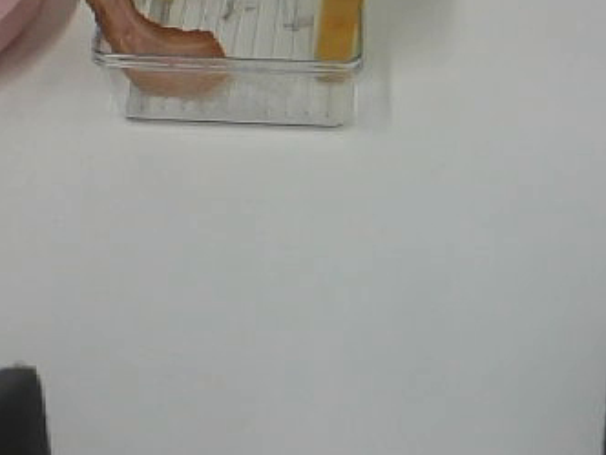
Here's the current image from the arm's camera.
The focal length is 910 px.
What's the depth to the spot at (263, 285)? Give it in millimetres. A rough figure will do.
415
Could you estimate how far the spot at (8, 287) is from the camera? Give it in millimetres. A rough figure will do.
415
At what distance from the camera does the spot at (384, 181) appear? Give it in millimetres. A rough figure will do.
450
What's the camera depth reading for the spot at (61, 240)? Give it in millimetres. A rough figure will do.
431
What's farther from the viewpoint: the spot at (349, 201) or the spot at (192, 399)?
spot at (349, 201)
